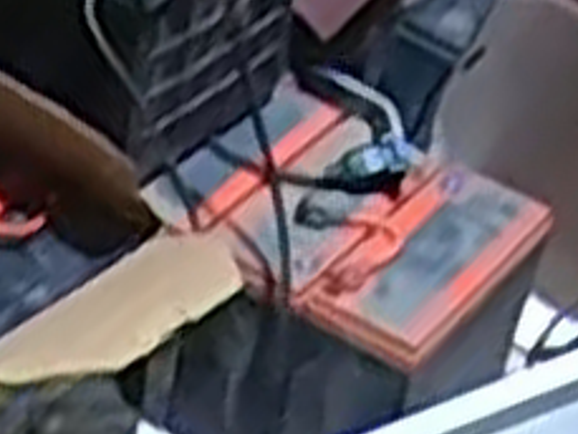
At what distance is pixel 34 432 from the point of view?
42.98 inches

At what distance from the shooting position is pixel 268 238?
1.116 meters

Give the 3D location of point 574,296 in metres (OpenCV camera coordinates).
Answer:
(0.200, 0.056, 1.349)

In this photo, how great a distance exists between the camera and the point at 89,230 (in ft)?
3.467

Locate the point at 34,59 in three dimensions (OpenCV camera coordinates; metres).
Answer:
(-0.151, -0.094, 1.120)

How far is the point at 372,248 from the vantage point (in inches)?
44.55

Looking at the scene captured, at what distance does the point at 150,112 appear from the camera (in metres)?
1.113

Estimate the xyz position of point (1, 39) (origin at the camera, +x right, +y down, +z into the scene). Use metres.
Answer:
(-0.173, -0.107, 1.132)

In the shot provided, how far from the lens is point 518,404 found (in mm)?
1128

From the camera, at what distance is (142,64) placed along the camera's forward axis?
1081mm

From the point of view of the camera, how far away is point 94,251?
105.7 centimetres

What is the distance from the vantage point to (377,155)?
1.186 metres
